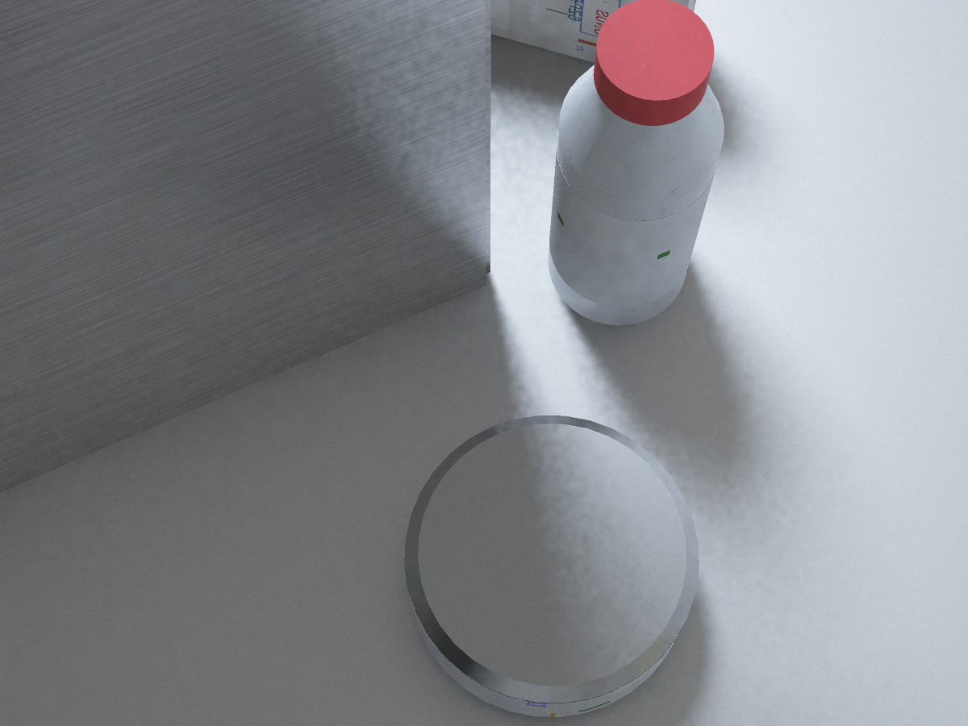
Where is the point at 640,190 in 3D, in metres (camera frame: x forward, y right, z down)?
(0.435, 0.042, -0.047)

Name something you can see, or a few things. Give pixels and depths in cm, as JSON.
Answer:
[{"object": "can", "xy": [550, 565], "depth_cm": 45.8}]

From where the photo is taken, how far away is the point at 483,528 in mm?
462

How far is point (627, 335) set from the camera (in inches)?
20.52

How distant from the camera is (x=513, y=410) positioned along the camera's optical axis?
512 mm

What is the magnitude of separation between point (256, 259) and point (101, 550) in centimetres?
11.8

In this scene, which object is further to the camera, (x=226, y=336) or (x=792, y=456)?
(x=792, y=456)

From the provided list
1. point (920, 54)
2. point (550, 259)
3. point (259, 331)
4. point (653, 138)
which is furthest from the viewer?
point (920, 54)

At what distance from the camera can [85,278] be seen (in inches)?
16.01

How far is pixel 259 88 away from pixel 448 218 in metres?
0.115

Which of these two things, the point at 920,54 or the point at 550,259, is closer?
the point at 550,259

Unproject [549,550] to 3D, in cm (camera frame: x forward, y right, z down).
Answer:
(46.0, 1.9, 5.4)

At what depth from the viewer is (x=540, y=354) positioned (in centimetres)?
51.9

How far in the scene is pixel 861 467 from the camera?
50.5 centimetres

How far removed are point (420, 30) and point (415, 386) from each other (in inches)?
6.53

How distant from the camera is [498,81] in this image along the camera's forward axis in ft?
1.820

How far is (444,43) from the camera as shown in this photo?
0.383 m

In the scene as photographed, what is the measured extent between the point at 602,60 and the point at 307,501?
17.5 centimetres
